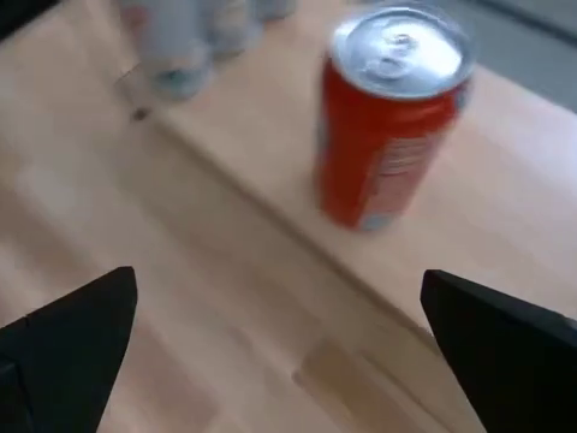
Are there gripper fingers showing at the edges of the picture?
Yes, two dark ones.
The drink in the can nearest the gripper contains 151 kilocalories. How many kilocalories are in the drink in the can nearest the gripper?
The drink in that can contains 151 kilocalories.
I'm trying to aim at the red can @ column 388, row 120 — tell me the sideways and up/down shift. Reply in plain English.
It needs 4.5 centimeters right and 3.6 centimeters up.
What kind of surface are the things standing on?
A light wooden surface.
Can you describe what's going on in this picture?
A can stands upright on a pale wooden surface, with a few silvery, blurry can-like objects behind it at the upper left. Two dark gripper fingers reach in from the lower left and right corners. The whole picture is rather blurry.
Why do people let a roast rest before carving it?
Resting lets the juices settle back through the meat, so less runs out when it's cut.
